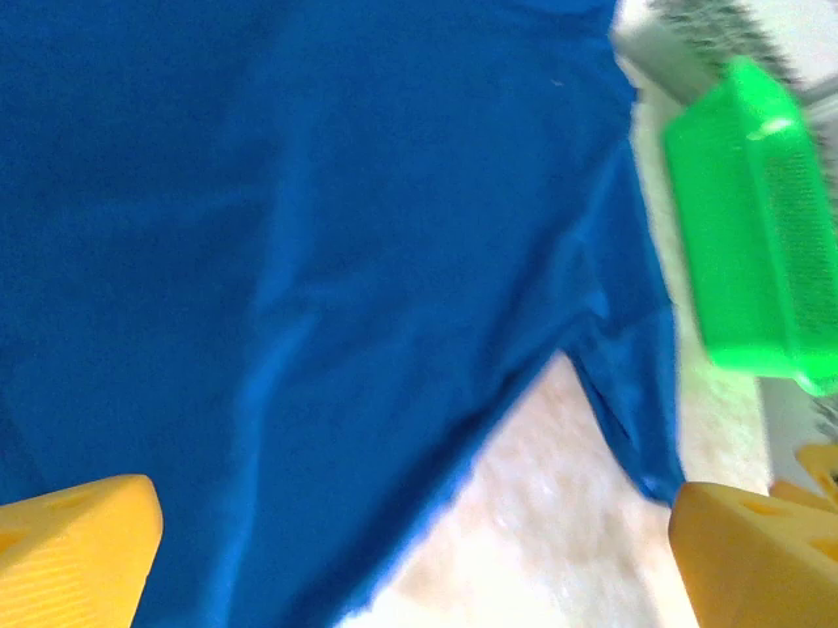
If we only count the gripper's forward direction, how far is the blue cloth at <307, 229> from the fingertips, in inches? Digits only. 8.2
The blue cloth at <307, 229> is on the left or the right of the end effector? left
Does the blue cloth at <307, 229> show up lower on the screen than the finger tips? no
